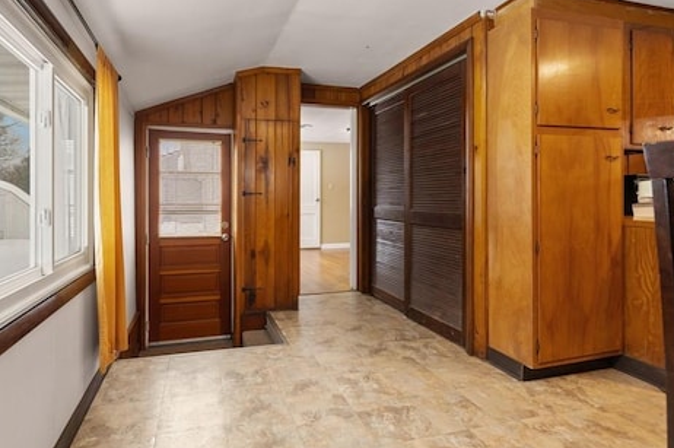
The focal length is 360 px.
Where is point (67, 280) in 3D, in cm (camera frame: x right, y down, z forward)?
(-136, 28, 164)

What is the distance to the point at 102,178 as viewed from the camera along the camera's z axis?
6.52 ft

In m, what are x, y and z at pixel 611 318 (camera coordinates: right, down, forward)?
(1.67, 0.58, 2.49)

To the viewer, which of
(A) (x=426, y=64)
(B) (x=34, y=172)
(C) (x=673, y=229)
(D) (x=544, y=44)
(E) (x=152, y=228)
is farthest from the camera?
(E) (x=152, y=228)

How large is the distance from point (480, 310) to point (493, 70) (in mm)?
1598

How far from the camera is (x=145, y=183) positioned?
3484 millimetres

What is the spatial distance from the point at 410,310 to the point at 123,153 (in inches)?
117

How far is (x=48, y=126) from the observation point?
1.48 meters

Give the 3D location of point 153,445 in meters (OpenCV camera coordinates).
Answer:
(-0.84, 1.00, 1.55)

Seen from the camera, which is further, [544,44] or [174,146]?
[174,146]

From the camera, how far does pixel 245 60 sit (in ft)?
9.88

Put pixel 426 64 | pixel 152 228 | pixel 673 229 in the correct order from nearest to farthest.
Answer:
pixel 673 229 < pixel 426 64 < pixel 152 228

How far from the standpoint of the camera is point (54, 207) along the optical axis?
61.5 inches

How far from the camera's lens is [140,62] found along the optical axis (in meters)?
2.44

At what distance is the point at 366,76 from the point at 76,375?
3471 millimetres

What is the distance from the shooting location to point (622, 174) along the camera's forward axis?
2.48 metres

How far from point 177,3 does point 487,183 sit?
222 cm

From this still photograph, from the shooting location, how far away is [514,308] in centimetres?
240

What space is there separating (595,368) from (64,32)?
3518 mm

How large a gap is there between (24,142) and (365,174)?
321 centimetres

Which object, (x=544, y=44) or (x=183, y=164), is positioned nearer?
(x=544, y=44)

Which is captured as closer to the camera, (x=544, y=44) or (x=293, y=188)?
(x=544, y=44)

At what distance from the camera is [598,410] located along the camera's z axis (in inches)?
81.2
